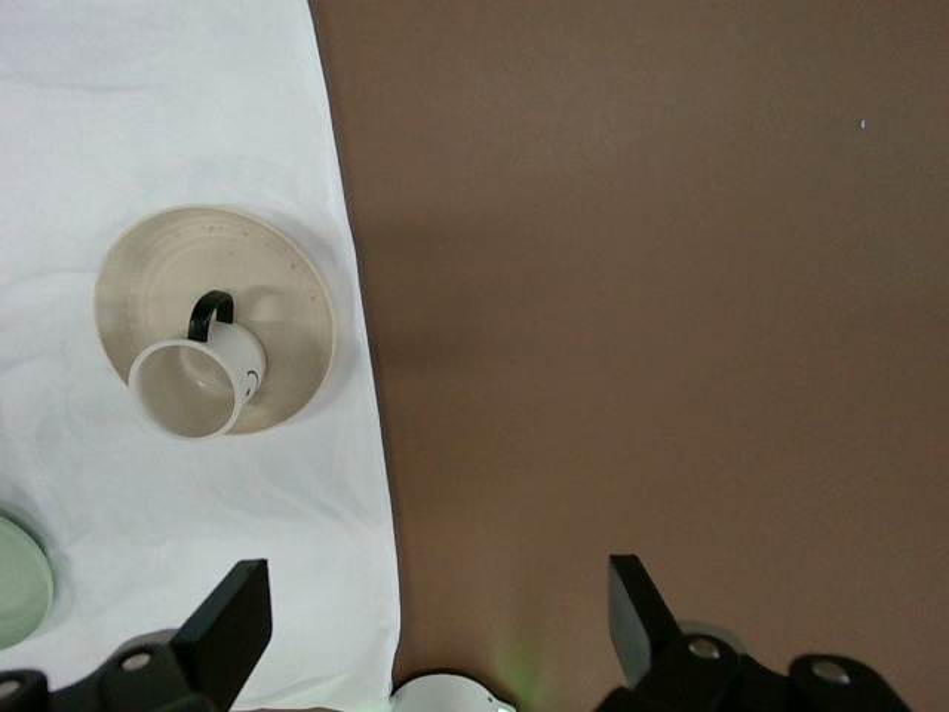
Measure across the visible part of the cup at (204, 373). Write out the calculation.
Actual size: about 11.7 cm
Edge pixels: (152, 420), (250, 332)
Size in pixels = sqrt((250 - 152)^2 + (420 - 332)^2) = 132 px
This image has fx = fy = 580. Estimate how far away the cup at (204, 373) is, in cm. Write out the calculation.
Distance from the camera = focal length * actual size / size in pixels = 580 * 11.7 / 132 = 51.4 cm
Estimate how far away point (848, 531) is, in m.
0.648
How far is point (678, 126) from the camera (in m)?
0.515
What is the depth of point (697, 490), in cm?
63.1
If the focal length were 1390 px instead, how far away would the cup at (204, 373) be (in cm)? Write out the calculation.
Distance from the camera = focal length * actual size / size in pixels = 1390 * 11.7 / 132 = 123.2 cm
